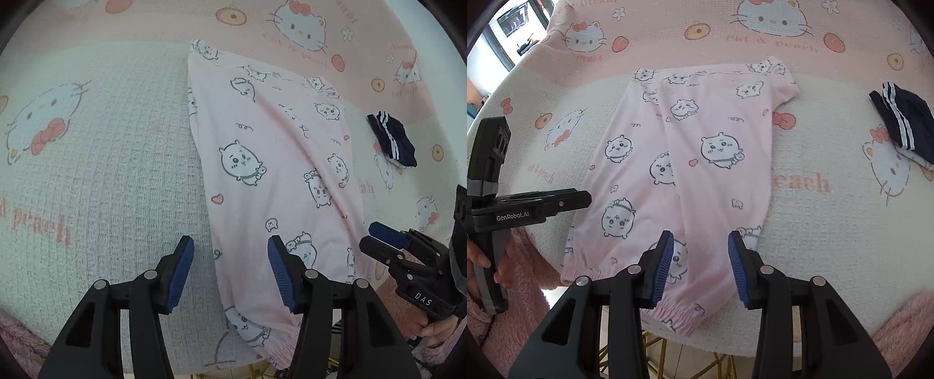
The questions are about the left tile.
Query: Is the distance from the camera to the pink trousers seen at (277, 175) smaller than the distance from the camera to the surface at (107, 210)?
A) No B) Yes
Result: A)
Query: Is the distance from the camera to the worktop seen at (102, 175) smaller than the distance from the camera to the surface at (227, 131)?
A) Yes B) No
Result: A)
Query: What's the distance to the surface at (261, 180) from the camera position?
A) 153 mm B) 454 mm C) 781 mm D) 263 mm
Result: A)
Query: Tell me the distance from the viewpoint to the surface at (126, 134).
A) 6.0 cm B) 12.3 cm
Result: B)
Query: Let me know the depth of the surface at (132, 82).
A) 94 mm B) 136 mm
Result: B)
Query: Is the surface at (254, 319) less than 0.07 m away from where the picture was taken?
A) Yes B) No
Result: B)
